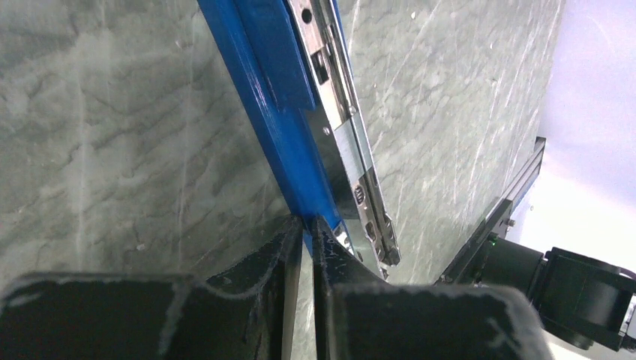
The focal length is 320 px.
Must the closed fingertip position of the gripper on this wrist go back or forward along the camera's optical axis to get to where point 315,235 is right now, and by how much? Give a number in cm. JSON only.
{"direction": "back", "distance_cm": 3.6}

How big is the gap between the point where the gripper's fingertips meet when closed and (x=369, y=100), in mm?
71

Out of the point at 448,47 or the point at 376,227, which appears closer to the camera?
the point at 376,227

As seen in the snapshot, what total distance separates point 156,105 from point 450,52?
19.8 cm

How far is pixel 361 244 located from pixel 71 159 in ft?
0.37

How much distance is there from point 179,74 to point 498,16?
27.6cm

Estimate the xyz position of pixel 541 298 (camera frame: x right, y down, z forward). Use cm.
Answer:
(23.7, 12.4, 33.9)

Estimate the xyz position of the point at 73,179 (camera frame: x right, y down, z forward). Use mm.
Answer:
(-65, -1, 85)

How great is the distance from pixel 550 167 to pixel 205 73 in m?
0.65

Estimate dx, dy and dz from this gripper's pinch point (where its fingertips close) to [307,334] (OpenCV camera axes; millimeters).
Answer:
(0, 70, 36)

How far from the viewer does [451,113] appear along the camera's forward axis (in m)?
0.25

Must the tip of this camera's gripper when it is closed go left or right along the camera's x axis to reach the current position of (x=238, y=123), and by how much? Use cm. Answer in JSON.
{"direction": "left", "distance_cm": 2.2}

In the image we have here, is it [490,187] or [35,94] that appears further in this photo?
[490,187]

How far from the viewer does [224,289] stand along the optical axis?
0.223 ft

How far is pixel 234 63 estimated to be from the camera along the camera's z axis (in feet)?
0.35

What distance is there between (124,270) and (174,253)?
1.6 centimetres

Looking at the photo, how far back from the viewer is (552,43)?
1.399 ft

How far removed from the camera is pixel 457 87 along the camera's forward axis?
0.803 feet

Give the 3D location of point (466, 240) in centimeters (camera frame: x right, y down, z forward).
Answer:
(17.2, 6.7, 37.1)

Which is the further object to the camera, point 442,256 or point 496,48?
point 442,256

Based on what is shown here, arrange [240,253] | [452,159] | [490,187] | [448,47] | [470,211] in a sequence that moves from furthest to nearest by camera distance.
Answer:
1. [490,187]
2. [470,211]
3. [452,159]
4. [448,47]
5. [240,253]

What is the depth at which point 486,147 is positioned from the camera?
332 millimetres

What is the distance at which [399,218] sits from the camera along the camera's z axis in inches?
9.08

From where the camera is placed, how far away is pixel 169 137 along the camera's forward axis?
0.329 feet

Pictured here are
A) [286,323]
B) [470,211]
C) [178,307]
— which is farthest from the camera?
[470,211]

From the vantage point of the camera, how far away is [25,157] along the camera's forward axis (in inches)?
3.03
